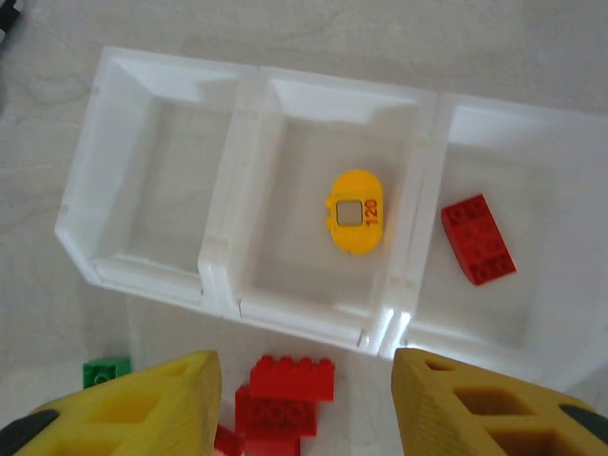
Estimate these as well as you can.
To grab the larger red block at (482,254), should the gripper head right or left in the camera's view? Right.
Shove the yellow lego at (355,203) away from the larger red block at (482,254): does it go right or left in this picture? Left.
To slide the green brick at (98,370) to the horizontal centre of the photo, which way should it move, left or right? Right.
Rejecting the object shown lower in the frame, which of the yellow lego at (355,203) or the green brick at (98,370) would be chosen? The yellow lego.
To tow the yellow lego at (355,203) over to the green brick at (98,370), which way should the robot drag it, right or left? Left.
